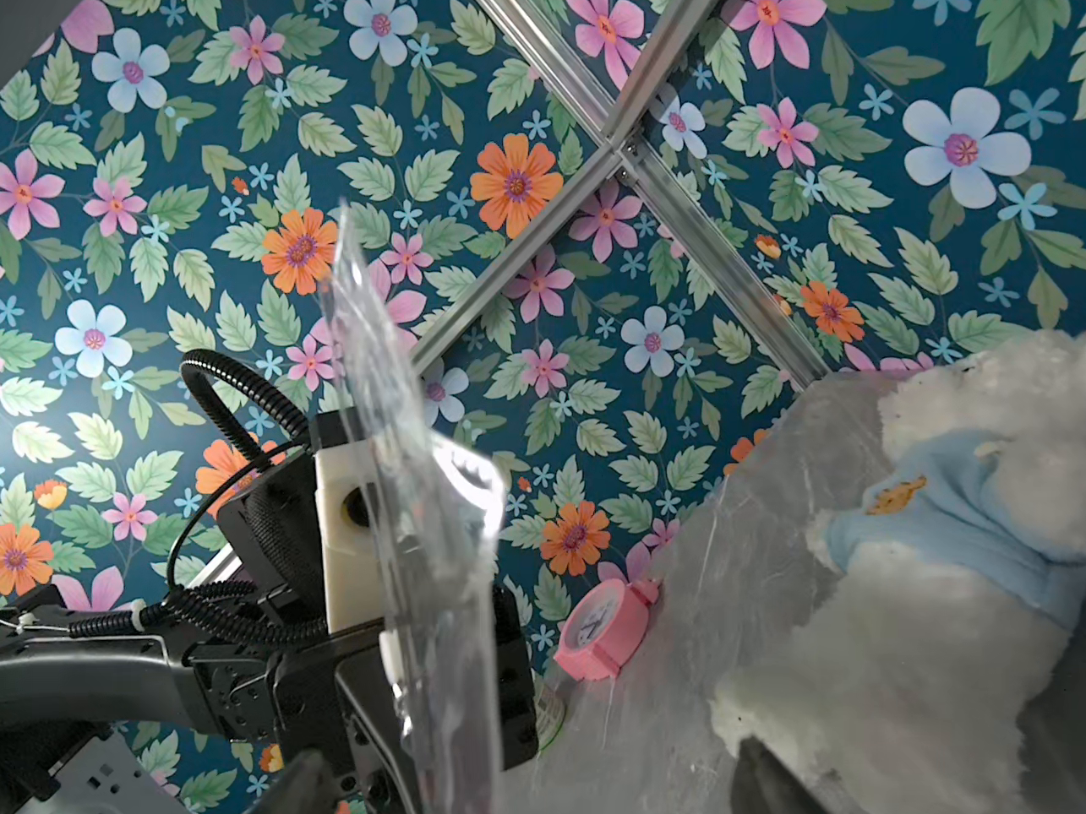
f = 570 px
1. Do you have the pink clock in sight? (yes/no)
Yes.
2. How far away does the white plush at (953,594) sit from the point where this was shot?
10.9 inches.
